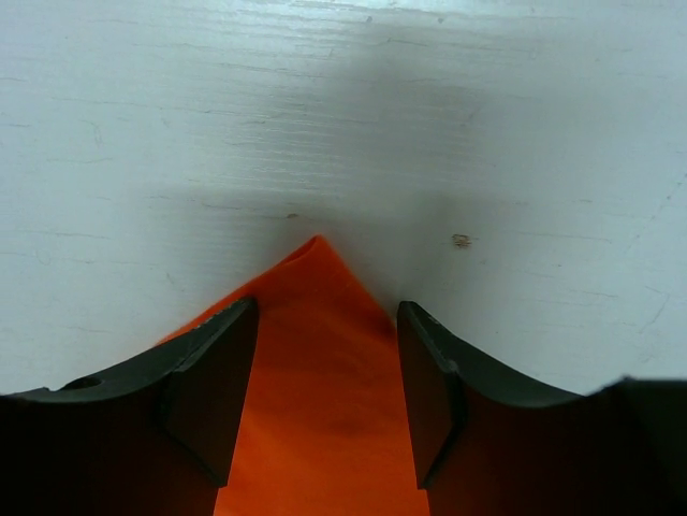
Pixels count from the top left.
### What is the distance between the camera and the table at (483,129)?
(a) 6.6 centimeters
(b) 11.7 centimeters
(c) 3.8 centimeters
b

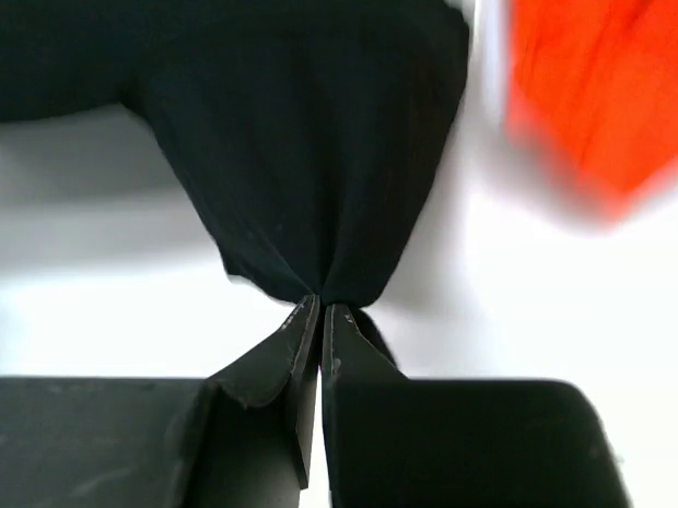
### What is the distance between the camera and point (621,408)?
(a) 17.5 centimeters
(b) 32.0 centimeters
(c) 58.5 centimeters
b

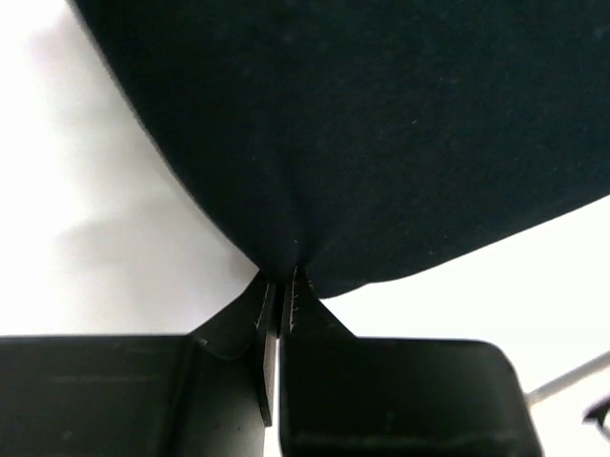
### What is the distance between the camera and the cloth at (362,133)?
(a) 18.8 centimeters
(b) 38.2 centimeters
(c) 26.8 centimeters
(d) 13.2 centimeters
d

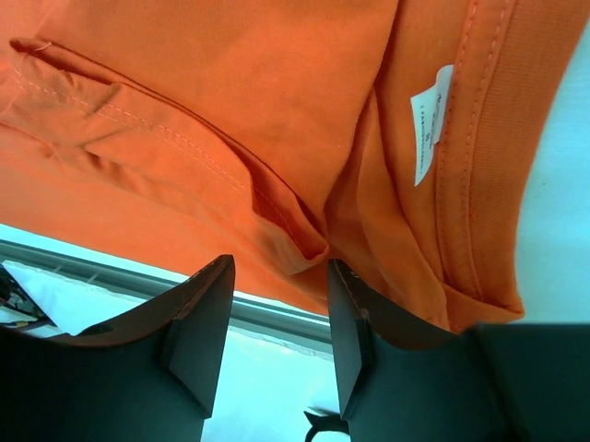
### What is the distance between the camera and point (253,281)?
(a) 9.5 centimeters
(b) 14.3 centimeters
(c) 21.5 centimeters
c

